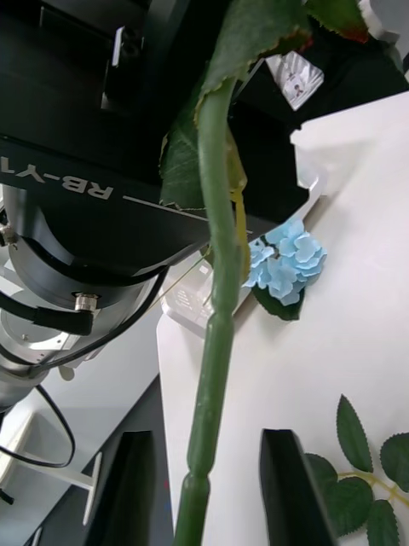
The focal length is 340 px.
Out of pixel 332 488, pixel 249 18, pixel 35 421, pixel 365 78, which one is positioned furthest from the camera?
pixel 35 421

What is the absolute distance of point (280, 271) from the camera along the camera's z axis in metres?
0.487

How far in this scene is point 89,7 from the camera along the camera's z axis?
0.320ft

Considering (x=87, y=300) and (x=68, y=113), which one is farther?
(x=87, y=300)

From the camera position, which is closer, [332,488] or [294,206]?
[294,206]

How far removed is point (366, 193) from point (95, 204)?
19.38 inches

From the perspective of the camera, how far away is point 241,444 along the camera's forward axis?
1.389 feet

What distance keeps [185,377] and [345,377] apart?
14.89 inches

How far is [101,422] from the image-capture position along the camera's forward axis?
2.939 meters

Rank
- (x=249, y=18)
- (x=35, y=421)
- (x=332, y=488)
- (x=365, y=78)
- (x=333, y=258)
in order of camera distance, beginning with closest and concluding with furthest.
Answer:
(x=249, y=18) < (x=332, y=488) < (x=333, y=258) < (x=365, y=78) < (x=35, y=421)

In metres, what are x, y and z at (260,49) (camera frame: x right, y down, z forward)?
(0.012, -0.044, 0.065)

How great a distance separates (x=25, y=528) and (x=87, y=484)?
0.866m

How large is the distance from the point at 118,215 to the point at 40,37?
0.176ft

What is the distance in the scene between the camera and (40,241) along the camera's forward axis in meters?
0.134

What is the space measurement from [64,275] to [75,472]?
3134 millimetres

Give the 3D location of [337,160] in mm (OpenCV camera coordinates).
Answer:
(261, -215, 632)

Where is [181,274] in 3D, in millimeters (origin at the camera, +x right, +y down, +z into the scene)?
(-46, 0, 817)

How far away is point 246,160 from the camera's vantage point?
0.116 metres

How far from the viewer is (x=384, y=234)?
418 millimetres

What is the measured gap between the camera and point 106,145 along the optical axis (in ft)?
0.301

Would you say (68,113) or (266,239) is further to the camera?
(266,239)

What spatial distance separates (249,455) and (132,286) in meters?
0.332

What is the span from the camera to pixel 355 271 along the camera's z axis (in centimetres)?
42.5
